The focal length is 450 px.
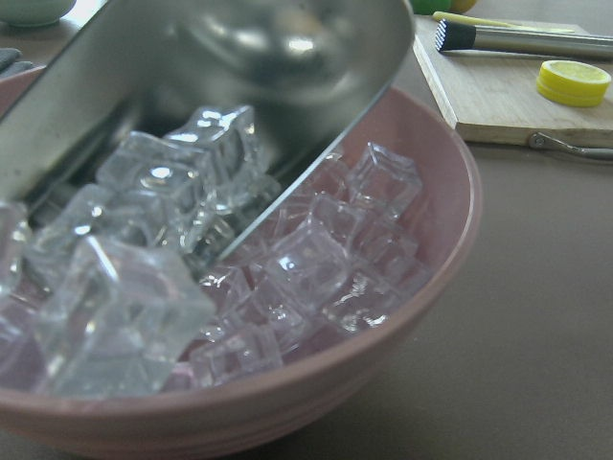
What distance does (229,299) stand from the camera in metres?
0.17

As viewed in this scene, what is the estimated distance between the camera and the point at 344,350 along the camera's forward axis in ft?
0.31

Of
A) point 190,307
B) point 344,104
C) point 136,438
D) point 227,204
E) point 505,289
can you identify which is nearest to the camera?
point 136,438

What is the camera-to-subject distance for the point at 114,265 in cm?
10.6

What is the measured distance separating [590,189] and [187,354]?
311mm

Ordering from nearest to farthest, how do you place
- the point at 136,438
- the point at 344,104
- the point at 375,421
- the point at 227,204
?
the point at 136,438
the point at 227,204
the point at 344,104
the point at 375,421

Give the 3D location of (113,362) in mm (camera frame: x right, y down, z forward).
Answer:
(-43, 29, 99)

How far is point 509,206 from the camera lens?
0.30m

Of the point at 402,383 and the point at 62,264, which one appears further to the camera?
the point at 402,383

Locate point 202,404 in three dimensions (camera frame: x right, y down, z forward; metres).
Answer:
(-0.019, 0.032, 0.082)

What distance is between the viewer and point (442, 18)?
575mm

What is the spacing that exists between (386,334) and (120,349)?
0.06m

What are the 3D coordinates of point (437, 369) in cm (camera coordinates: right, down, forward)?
(5.9, 6.2, 20.2)

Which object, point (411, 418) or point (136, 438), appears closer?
point (136, 438)

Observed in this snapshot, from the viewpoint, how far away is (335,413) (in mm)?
184

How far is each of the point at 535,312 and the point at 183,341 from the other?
19.4cm

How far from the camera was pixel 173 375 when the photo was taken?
127 mm

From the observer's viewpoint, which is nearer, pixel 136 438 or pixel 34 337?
pixel 136 438

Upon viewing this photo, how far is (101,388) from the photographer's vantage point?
97mm

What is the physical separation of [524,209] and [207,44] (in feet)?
0.77

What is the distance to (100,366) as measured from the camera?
0.10 meters

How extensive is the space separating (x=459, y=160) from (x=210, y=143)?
8.8 centimetres

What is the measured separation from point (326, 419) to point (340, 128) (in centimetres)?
11.6
